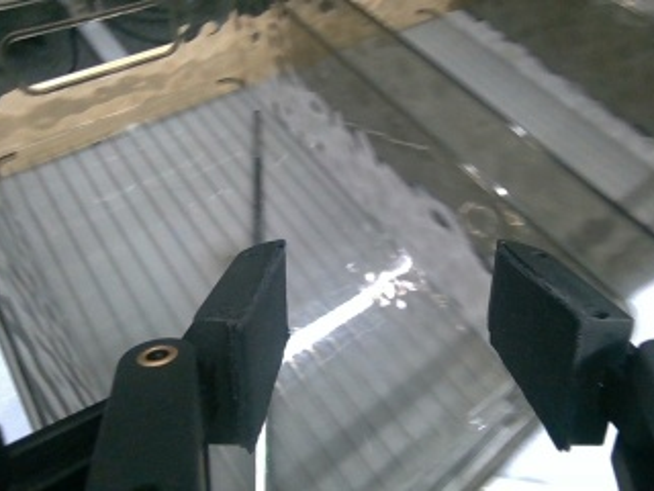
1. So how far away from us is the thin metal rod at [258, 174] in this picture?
253 mm.
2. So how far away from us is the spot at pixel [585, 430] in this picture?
72 mm.
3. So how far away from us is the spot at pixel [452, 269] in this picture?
204 mm.
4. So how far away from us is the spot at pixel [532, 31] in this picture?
320 mm.
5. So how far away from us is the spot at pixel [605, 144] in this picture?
291 mm.
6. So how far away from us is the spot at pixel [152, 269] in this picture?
218 mm.
